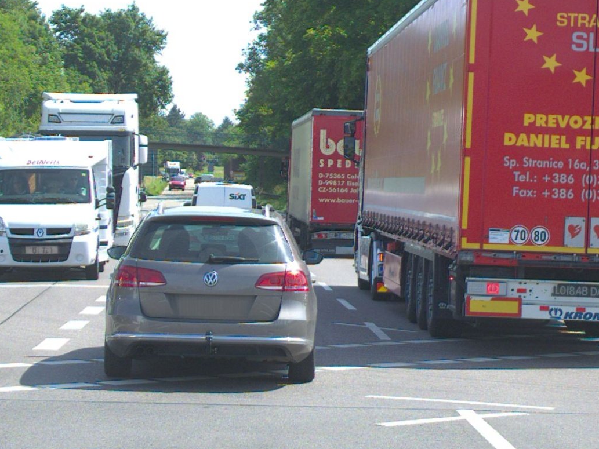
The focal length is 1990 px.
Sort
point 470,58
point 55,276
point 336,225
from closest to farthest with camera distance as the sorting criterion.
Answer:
point 470,58, point 55,276, point 336,225

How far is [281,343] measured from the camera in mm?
15299

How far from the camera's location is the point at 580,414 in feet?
48.7

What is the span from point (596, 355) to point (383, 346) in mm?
2227

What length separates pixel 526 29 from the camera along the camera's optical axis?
19.3 metres

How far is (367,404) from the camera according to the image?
15010 mm

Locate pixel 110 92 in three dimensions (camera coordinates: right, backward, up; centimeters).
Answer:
(-473, -4971, 328)

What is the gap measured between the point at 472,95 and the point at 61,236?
1624 cm

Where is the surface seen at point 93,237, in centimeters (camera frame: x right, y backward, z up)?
(-361, -3478, -23)

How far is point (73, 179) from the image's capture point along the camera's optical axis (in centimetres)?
4056

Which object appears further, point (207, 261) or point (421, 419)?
point (207, 261)

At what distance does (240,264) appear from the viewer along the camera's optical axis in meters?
15.4

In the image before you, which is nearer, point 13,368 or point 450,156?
point 13,368

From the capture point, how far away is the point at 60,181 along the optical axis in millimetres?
40511

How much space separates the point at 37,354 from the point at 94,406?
14.6ft

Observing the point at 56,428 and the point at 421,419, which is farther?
the point at 421,419

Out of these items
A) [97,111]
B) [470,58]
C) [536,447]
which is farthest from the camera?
[97,111]

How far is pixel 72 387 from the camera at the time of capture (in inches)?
615

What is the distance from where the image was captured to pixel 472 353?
20.2 metres

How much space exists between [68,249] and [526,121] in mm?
16707

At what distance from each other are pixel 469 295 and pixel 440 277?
2.11 metres

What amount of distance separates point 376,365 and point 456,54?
16.5ft

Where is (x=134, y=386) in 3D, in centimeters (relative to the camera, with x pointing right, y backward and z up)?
(-131, -1580, -128)
